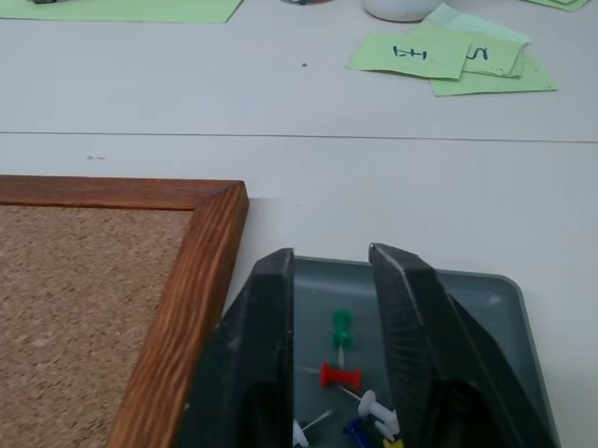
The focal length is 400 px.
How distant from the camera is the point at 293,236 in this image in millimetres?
177

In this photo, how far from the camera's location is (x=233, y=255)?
6.46 inches

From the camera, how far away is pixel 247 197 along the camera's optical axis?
0.611 feet

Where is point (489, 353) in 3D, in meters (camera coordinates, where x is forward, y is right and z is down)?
(0.062, 0.030, 0.020)

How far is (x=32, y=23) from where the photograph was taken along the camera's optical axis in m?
0.367

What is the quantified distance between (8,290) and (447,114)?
24.2cm

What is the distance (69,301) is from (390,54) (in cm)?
26.3

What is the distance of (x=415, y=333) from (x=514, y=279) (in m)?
0.115

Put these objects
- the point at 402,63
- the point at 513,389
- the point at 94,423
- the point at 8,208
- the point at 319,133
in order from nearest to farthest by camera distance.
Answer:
the point at 513,389 → the point at 94,423 → the point at 8,208 → the point at 319,133 → the point at 402,63

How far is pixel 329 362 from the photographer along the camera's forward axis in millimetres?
135

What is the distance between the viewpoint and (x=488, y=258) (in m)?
0.167

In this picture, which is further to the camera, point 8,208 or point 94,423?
point 8,208

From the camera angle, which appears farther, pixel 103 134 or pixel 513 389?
pixel 103 134

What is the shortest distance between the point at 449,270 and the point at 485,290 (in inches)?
0.77

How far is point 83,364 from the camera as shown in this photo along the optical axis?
12.7 cm

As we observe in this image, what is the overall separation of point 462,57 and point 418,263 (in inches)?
9.99

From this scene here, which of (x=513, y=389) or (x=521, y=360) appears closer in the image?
(x=513, y=389)

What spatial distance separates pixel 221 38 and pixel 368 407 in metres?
0.306

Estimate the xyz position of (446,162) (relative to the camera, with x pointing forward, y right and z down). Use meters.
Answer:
(0.211, 0.079, -0.033)

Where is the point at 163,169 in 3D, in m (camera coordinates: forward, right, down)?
(0.212, -0.074, -0.029)

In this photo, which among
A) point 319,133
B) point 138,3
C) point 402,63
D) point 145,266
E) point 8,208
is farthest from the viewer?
point 138,3

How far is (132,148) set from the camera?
22.7 cm

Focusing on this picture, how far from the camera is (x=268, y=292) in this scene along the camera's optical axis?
76 millimetres
